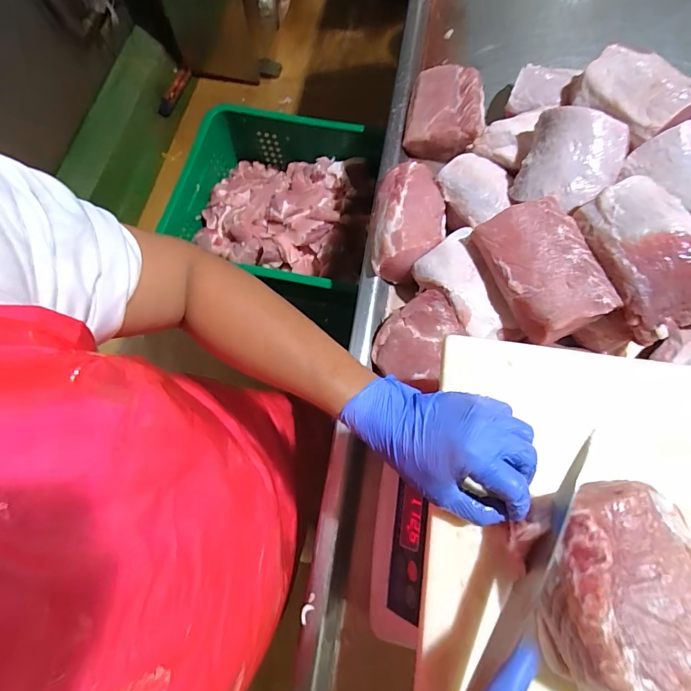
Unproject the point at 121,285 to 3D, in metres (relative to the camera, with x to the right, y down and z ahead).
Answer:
(-0.145, -0.040, 0.273)

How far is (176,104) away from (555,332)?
6.081ft

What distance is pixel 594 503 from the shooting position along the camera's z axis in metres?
0.303

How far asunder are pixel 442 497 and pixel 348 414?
0.098 meters

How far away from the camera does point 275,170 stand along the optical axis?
2.979ft

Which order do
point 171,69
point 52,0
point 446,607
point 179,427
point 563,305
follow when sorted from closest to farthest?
point 179,427, point 446,607, point 563,305, point 52,0, point 171,69

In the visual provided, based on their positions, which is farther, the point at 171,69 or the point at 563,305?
the point at 171,69

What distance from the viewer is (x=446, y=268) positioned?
538mm

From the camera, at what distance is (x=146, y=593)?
0.217m

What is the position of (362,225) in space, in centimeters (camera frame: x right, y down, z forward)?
(3.4, -23.8, 79.5)

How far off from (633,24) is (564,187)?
0.482m

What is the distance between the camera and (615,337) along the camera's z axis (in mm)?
509

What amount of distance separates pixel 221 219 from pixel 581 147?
0.629m

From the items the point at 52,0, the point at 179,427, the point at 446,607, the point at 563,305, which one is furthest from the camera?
the point at 52,0

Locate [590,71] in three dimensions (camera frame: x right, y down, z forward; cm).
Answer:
(35.4, -39.5, 55.3)

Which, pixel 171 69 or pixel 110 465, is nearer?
pixel 110 465

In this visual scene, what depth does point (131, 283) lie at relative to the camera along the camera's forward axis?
0.287m

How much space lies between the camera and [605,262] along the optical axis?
475mm

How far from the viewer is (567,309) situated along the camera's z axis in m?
0.470

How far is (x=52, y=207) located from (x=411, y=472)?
30.2 cm

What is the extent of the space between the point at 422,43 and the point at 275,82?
121.2cm

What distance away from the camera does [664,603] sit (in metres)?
0.275

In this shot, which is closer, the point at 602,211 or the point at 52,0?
the point at 602,211
